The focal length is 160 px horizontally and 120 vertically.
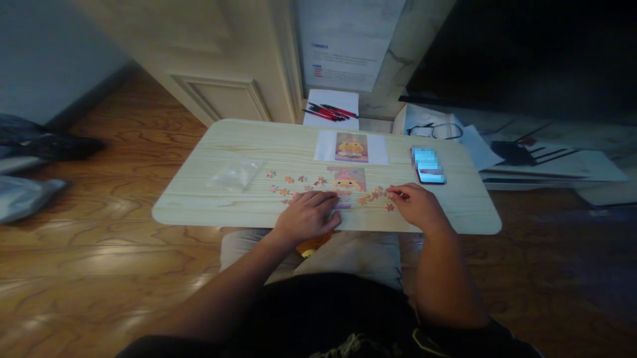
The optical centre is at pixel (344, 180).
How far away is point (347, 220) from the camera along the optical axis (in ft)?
1.177

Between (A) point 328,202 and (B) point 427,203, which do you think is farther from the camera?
(A) point 328,202

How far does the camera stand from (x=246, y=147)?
41.7 centimetres

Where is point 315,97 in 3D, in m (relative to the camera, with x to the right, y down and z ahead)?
(-0.118, -0.448, 0.639)

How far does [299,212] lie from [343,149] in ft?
0.883

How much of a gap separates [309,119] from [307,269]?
0.643 metres

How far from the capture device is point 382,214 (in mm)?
372

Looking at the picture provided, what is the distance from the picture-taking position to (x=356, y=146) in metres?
0.466

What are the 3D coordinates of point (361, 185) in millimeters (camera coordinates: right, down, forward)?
(42, 17, 402)

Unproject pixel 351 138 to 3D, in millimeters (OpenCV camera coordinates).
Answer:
(21, -168, 481)

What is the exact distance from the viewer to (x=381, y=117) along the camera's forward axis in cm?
87.9

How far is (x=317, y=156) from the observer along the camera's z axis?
434 mm

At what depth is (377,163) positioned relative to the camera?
0.447m

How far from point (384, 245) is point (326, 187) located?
307 millimetres

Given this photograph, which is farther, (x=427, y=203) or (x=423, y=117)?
(x=423, y=117)

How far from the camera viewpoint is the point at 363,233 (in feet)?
1.706

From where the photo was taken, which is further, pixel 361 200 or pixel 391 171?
pixel 391 171

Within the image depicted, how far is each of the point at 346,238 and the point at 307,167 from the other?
326 mm

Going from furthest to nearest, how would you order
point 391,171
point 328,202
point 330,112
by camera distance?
point 330,112 > point 391,171 > point 328,202

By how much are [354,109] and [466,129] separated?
23.93 inches

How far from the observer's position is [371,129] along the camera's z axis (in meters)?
0.845

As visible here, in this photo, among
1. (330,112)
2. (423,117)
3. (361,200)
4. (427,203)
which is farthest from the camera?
(423,117)

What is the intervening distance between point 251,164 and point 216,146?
0.384 ft
